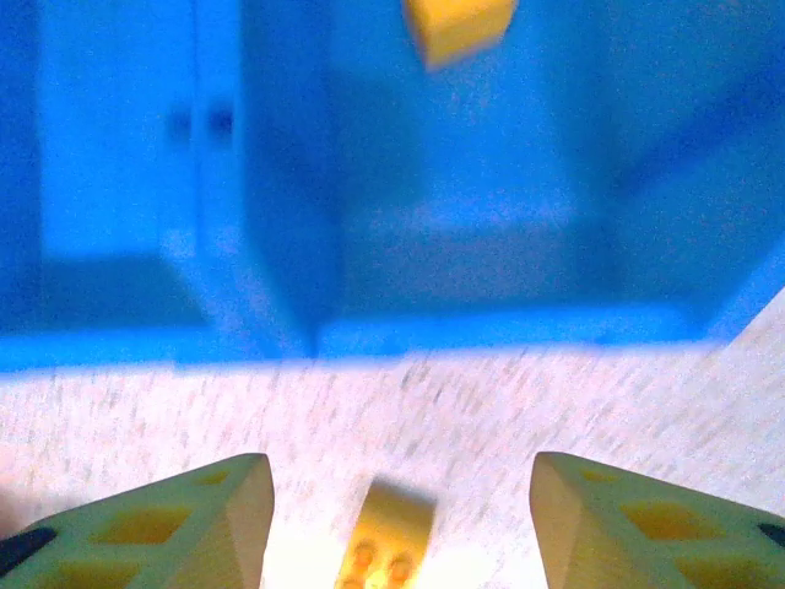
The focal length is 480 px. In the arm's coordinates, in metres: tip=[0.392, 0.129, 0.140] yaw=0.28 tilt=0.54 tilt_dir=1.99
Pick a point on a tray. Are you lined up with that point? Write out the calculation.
Tray: at (491, 330)
Where the gripper would land: (424, 396)
Error right in the image ≈ 0.025 m
Error up in the image ≈ 0.029 m
Image right, in the arm's axes = (cos(yaw), sin(yaw)) = (cos(0.28), sin(0.28)) = (0.961, 0.276)
Image up, in the arm's axes = (-sin(yaw), cos(yaw)) = (-0.276, 0.961)
Move = error right · image right + error up · image up = 0.025 · (0.961, 0.276) + 0.029 · (-0.276, 0.961) = (0.016, 0.035) m
New position = tip + move = (0.392, 0.129) + (0.016, 0.035) = (0.408, 0.164) m
Distance to move = √(0.016² + 0.035²) = 0.038 m
Lined up (within 0.02 m)? 0.038 ≥ 0.02, so no
